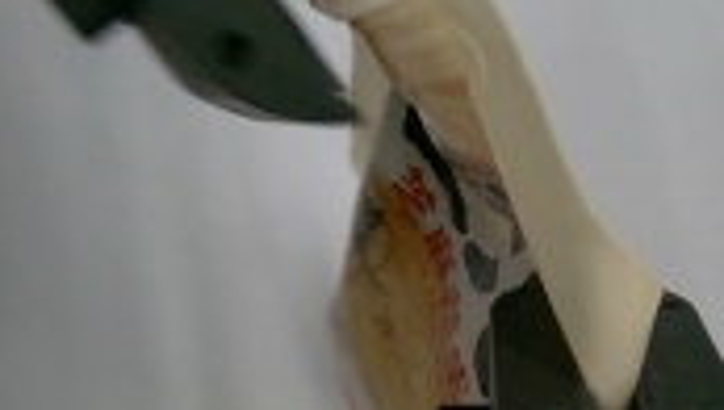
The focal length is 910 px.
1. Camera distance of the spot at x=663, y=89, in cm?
Approximately 28.6 cm.
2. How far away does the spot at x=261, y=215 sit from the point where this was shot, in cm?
I'd estimate 26.7 cm.
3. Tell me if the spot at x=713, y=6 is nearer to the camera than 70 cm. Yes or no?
yes
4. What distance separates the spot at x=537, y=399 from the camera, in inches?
About 3.1 in from the camera.
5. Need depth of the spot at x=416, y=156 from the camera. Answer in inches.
Looks like 4.7 in.
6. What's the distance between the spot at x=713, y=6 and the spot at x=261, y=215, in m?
Looks like 0.163 m.
